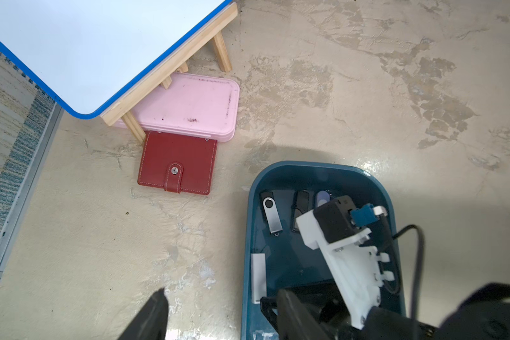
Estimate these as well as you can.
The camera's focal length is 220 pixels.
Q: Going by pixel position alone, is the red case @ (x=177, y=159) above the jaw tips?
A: Yes
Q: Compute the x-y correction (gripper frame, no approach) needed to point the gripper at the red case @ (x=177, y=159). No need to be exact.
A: Left: 68 mm, down: 25 mm
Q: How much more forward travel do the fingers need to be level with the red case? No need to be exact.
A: 224 mm
